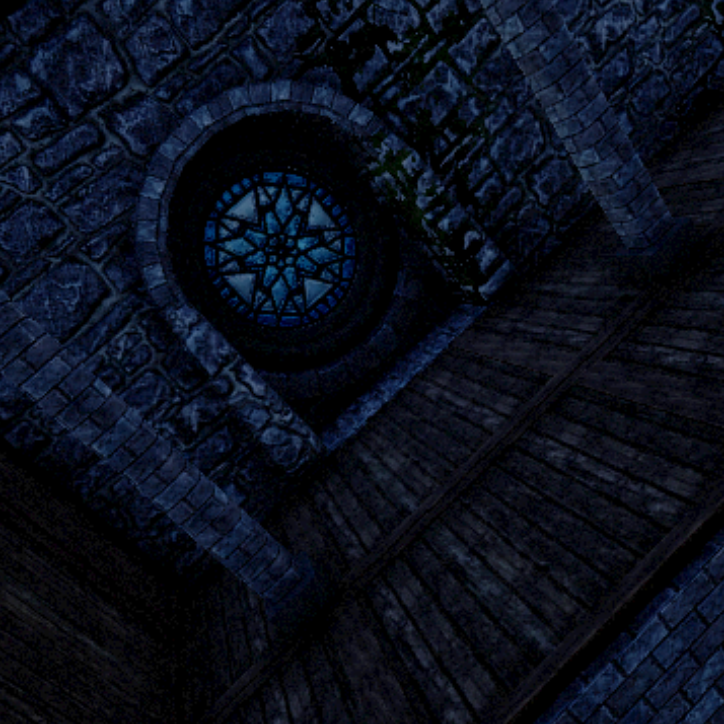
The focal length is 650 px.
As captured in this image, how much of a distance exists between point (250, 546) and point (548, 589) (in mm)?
2499

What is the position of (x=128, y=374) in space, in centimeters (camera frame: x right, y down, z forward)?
(-259, 18, 759)

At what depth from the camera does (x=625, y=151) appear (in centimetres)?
571

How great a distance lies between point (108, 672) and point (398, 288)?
19.3ft

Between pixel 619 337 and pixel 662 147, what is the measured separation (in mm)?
4553

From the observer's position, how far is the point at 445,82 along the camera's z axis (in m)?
8.07

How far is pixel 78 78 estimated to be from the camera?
7126mm

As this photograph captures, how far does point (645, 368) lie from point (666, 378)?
350 millimetres

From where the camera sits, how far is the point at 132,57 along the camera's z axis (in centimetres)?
722

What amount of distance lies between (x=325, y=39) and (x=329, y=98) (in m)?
0.63

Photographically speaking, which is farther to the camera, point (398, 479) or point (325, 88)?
point (325, 88)

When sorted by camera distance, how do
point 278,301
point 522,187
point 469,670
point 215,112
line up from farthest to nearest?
point 278,301 > point 522,187 > point 215,112 > point 469,670

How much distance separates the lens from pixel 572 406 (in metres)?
5.45

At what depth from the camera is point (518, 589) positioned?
13.7 ft

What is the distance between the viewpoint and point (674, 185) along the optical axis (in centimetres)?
756

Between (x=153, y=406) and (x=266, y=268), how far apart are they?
2.44 metres

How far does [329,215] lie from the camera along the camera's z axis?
906cm

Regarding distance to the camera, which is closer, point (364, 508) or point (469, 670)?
point (469, 670)

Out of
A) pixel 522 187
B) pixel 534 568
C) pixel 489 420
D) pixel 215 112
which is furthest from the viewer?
pixel 522 187

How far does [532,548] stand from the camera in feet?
14.4

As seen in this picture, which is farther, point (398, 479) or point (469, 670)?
point (398, 479)

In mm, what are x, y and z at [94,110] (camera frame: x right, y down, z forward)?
(-2703, -2530, 7194)

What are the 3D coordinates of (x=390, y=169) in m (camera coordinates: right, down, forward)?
(0.37, -2.23, 7.91)
